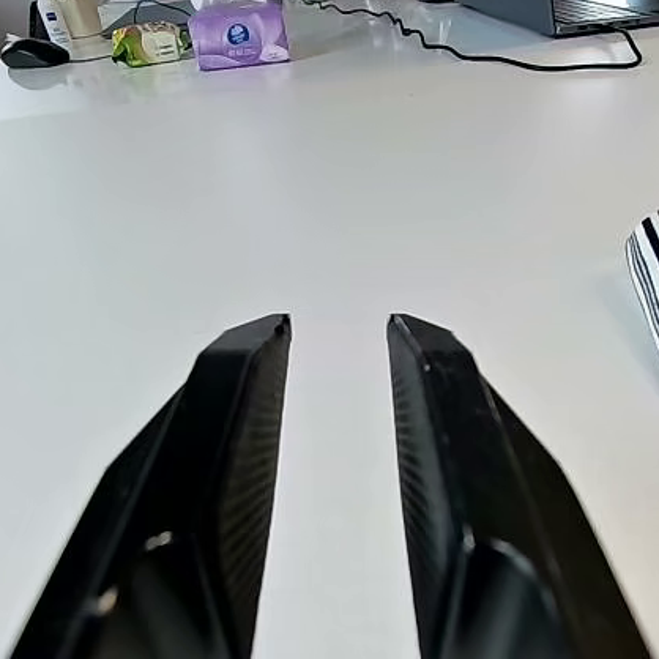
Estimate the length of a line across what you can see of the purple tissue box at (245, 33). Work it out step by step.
Real size ~ 11.5 cm
Opposite edges: (193, 40), (284, 29)
Size in pixels = sqrt((284 - 193)**2 + (40 - 29)**2) = 92 px
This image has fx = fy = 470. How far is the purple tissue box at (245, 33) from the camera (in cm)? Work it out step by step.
Depth = focal length * real size / size in pixels = 470 * 11.5 / 92 = 58.8 cm
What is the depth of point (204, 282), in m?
0.255
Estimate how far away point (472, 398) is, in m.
0.067
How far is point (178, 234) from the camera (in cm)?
29.4
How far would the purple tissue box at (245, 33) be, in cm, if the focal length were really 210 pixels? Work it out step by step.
Depth = focal length * real size / size in pixels = 210 * 11.5 / 92 = 26.2 cm
